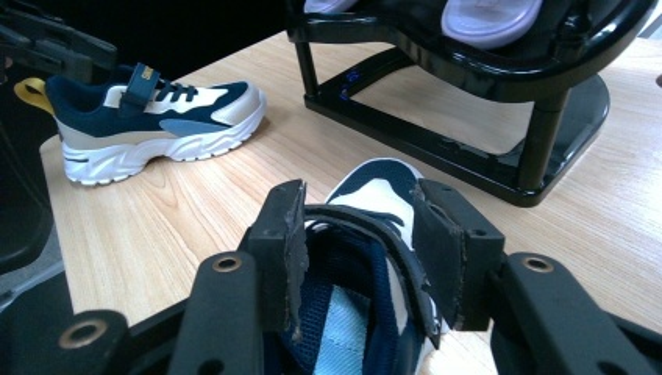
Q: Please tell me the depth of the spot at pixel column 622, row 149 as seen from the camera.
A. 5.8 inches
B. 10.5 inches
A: B
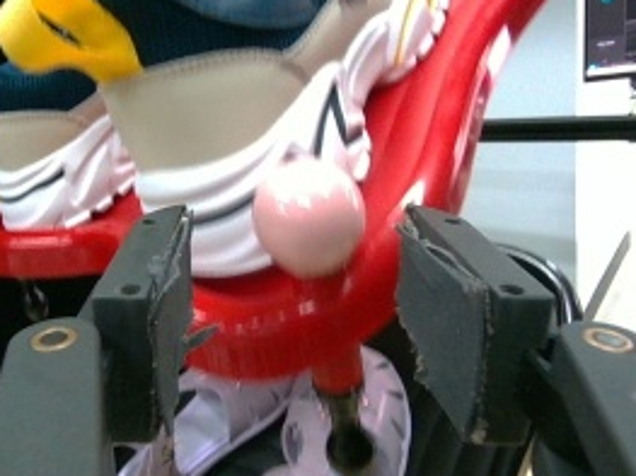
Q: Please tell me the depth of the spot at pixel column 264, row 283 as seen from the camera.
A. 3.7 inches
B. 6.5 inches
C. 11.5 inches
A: B
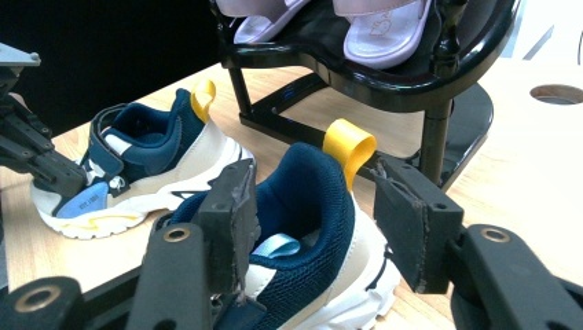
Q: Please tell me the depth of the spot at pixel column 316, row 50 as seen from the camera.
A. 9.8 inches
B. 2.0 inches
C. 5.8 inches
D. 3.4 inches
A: A
